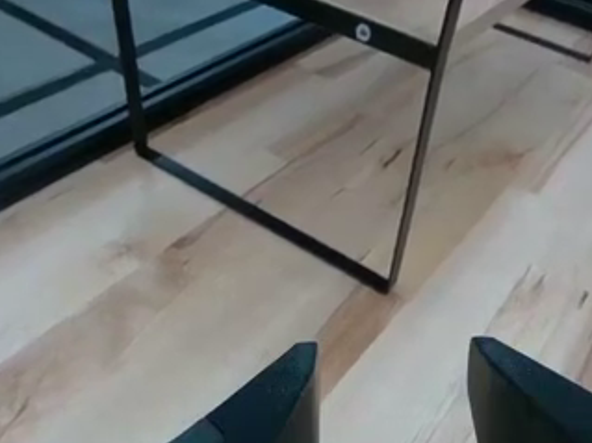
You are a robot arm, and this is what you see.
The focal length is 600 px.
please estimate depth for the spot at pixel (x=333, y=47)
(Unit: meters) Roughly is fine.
0.57
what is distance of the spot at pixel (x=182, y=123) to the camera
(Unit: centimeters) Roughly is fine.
46
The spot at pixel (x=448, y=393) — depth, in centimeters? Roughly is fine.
29
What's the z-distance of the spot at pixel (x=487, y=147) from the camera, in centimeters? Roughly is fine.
46
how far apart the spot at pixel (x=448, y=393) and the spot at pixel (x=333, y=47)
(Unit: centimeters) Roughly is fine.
37
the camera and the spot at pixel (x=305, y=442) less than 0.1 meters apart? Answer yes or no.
Yes.
